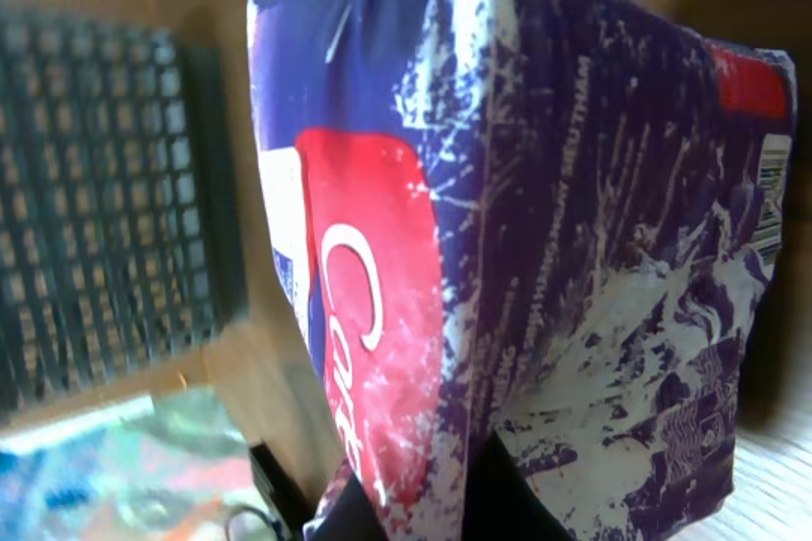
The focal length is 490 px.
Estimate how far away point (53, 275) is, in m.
0.45
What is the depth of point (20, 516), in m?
0.92
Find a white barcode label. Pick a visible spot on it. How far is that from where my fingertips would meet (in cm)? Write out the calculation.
Where the fingertips would meet: pixel (421, 447), depth ≈ 9.5 cm
White barcode label: pixel (776, 148), depth ≈ 11.4 cm
Ahead = object depth − fingertip depth = 11.4 − 9.5 = 1.9 cm
Right of the fingertips ≈ 8.4 cm
Down from the fingertips ≈ -6.3 cm
Total distance = √(ahead² + right² + down²) = √(1.9² + 8.4² + (-6.3)²) = 10.7 cm
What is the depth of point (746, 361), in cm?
14.2
